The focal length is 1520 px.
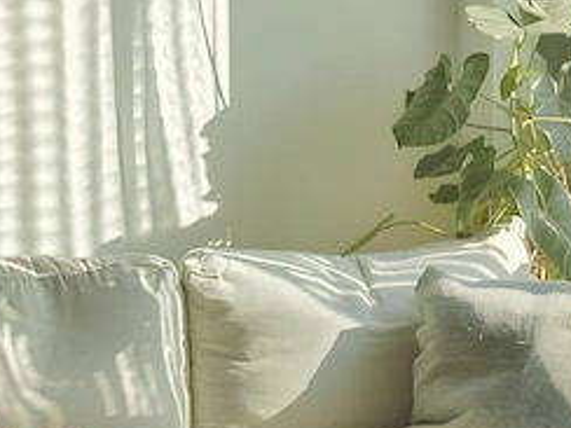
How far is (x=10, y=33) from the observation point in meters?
3.78

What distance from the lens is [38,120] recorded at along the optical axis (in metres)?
3.81

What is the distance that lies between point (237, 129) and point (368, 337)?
76 centimetres

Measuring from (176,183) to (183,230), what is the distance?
124 mm

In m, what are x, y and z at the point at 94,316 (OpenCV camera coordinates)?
(-0.43, 0.23, 3.40)

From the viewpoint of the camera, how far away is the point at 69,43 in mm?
3852

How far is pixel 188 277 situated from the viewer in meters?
3.61

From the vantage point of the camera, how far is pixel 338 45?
4.21 metres

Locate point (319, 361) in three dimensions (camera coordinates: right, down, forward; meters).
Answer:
(0.08, 0.34, 3.56)

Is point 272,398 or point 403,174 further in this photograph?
point 403,174

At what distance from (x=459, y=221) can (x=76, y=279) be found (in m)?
1.13

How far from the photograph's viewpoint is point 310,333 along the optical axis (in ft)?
11.7

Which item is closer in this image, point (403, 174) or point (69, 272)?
point (69, 272)

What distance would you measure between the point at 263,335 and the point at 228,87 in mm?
812

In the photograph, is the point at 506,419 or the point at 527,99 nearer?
the point at 506,419

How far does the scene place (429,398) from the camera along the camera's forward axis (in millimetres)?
3394

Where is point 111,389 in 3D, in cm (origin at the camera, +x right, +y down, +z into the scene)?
(-38, 39, 334)

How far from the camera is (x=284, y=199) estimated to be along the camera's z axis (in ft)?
13.6

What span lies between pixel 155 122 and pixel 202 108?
0.14 m

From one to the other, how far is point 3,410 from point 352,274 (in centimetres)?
96

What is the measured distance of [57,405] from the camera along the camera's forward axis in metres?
3.28
